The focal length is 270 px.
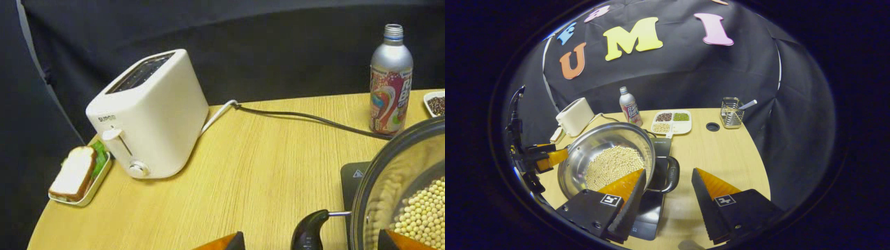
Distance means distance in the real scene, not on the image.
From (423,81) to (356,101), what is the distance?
0.778ft

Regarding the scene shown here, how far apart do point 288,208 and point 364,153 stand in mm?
147

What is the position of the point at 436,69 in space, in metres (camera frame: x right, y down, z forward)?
(0.498, -0.162, 0.461)

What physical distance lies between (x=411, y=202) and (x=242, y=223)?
0.673 feet

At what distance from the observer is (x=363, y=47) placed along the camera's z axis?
19.42 inches

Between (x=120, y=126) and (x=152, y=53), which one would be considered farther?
(x=152, y=53)

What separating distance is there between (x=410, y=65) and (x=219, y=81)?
0.442 metres

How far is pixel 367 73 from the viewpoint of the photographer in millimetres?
523

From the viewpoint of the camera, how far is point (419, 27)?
422 mm

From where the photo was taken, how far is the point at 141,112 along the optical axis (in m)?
0.358

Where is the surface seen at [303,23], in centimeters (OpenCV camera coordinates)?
(15.9, -25.1, 50.6)

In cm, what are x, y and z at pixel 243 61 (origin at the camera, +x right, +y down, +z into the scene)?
(4.2, -16.7, 59.2)

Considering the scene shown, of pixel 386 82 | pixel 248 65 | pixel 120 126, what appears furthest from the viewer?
pixel 248 65

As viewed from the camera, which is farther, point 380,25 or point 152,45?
point 152,45

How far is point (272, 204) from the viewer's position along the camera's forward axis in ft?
1.058

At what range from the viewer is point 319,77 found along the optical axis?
1.847 feet

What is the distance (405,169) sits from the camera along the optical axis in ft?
0.601

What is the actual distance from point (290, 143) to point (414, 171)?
23.4 centimetres

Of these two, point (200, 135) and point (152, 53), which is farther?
point (152, 53)

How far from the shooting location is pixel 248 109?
53.1 cm

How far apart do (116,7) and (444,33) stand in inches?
31.43

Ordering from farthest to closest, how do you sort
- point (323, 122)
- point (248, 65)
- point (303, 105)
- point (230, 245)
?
point (248, 65) → point (303, 105) → point (323, 122) → point (230, 245)

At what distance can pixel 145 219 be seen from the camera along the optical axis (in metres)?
0.364
